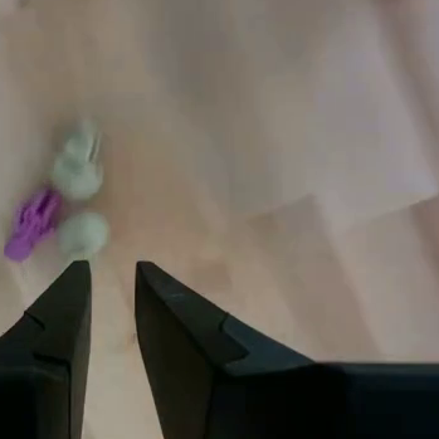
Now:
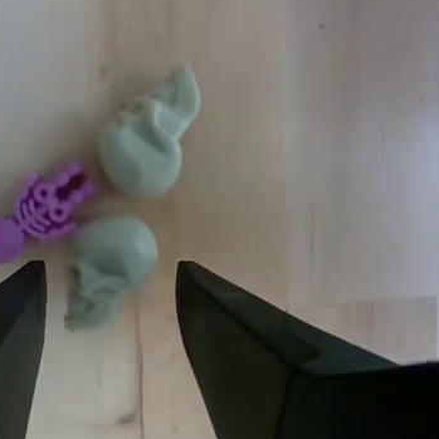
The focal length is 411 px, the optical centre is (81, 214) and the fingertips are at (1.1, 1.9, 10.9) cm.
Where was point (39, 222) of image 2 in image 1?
[33, 232]
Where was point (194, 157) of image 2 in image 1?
[112, 167]
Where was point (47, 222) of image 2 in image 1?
[37, 231]
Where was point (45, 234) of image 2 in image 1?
[39, 238]
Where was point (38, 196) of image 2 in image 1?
[27, 217]
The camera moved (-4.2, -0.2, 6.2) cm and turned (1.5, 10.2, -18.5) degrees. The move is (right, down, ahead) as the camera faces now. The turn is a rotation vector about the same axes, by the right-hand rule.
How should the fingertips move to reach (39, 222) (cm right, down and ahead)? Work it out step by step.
Match in image 1: (33, 232)
Lens distortion: small
Corrected for the turn = (33, 232) rotated by (-1.5, -10.2, 18.5) degrees = (-48, 215)
Shift in x = -48 - 39 = -87 px
Pixels from centre = -48 - 81 = -129 px
Depth = (focal length * move right - pixels from centre * move ahead) / shift = (411 * (-4.2) - (-129) * 6.2) / (-87) = (-1726.2 - (-799.8)) / (-87) = -926.4 / (-87) = 10.6 cm
Right of the camera = (x - centre x) * depth / focal length = (39 - 81) * 10.6 / 411 = -1.1 cm
Down from the camera = (y - centre y) * depth / focal length = (222 - 214) * 10.6 / 411 = 0.2 cm
From the fingertips = (right, down, depth) - fingertips = (-1.1, 0.2, 10.6) - (1.1, 1.9, 10.9) = (-2.2, -1.7, -0.3) cm
Would the fingertips close on that exact spot? maybe
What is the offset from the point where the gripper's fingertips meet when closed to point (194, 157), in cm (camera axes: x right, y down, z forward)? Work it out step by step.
Match in image 1: (112, 167)
Lens distortion: small
Corrected for the turn = (112, 167) rotated by (-1.5, -10.2, 18.5) degrees = (51, 178)
Shift in x = 51 - 194 = -143 px
Pixels from centre = 51 - 81 = -30 px
Depth = (focal length * move right - pixels from centre * move ahead) / shift = (411 * (-4.2) - (-30) * 6.2) / (-143) = (-1726.2 - (-186)) / (-143) = -1540.2 / (-143) = 10.8 cm
Right of the camera = (x - centre x) * depth / focal length = (194 - 81) * 10.8 / 411 = 3.0 cm
Down from the camera = (y - centre y) * depth / focal length = (157 - 214) * 10.8 / 411 = -1.5 cm
From the fingertips = (right, down, depth) - fingertips = (3.0, -1.5, 10.8) - (1.1, 1.9, 10.9) = (1.9, -3.4, -0.1) cm
Would the fingertips close on that exact spot? no
